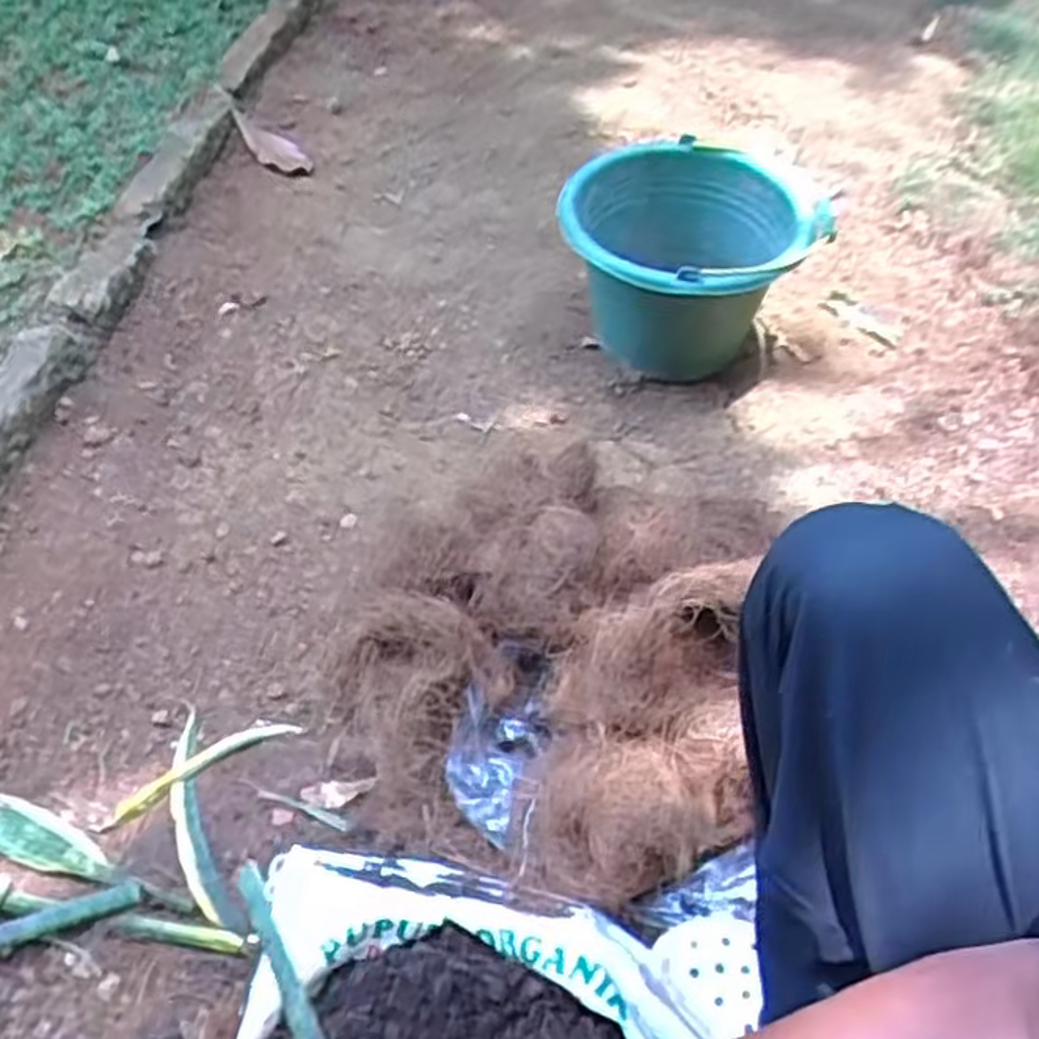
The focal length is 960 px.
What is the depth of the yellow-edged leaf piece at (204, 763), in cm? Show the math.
Edge pixels: (97, 829), (299, 726)
Actual size: about 19.9 cm
Apparent size = sqrt((299 - 97)^2 + (829 - 726)^2) = 227 px
Distance = focal length * actual size / apparent size = 960 * 19.9 / 227 = 84.2 cm
